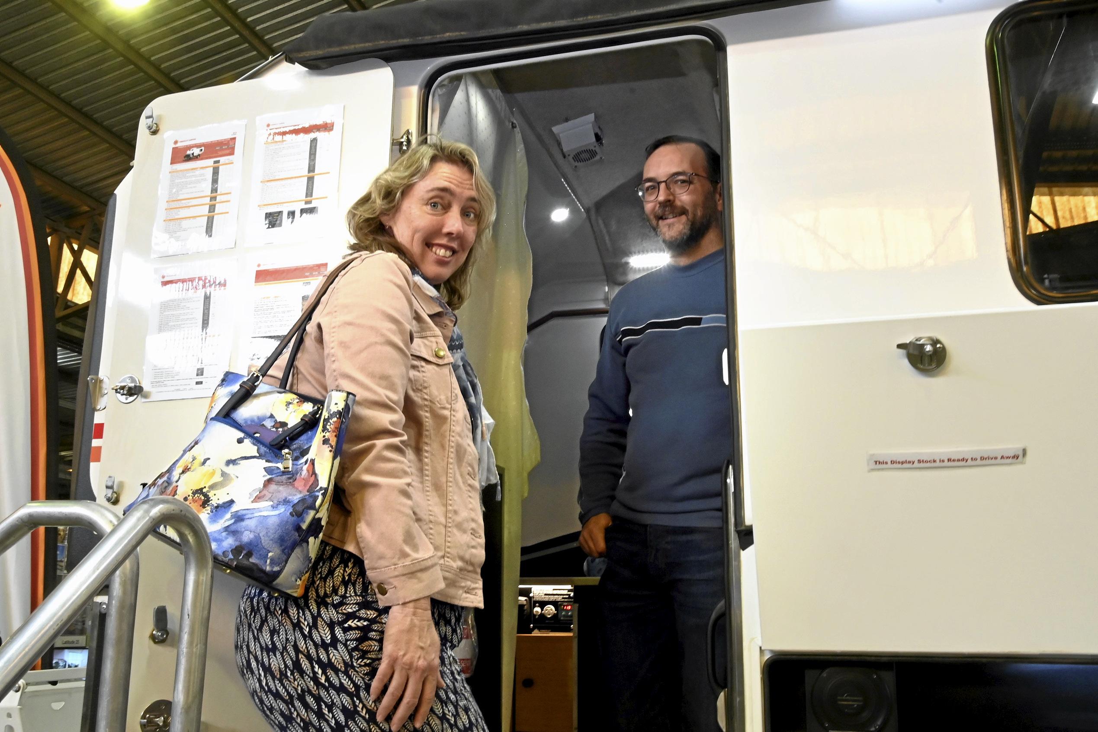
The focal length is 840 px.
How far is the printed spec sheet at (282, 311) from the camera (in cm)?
232.2
